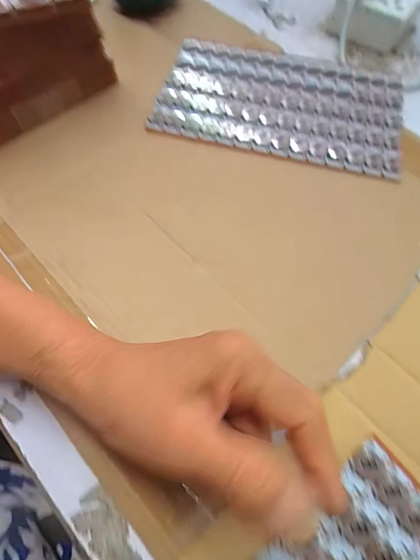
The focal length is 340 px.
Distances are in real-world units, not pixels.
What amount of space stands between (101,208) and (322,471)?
26.4cm

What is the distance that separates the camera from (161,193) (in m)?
0.32

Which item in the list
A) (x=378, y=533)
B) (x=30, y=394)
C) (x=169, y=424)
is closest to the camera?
(x=169, y=424)

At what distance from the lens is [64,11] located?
10.46 inches

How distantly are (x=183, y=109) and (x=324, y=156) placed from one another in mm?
154

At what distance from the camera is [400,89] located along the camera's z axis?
0.38m

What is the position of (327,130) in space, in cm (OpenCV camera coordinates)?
(11.8, -15.0, 34.3)

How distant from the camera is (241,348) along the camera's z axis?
161 mm

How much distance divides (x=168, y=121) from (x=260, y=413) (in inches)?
11.65

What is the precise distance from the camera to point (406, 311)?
0.869 feet

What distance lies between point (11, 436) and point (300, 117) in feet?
1.22

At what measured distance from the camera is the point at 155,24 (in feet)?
1.39

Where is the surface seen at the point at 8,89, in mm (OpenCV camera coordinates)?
(-174, -165, 294)

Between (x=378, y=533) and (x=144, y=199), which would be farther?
(x=144, y=199)

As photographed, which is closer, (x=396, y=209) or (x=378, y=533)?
(x=378, y=533)

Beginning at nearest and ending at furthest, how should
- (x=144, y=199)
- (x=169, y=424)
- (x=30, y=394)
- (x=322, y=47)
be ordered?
(x=169, y=424), (x=30, y=394), (x=144, y=199), (x=322, y=47)

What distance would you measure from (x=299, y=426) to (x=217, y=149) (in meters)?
0.27

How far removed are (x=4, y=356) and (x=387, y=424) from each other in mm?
240

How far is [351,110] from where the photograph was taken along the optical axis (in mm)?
359

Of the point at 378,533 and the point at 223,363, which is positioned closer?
the point at 223,363

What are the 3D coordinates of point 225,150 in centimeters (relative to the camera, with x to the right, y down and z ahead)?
(1.6, -12.7, 33.4)

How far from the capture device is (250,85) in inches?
14.53

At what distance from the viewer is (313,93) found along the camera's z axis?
1.216 feet
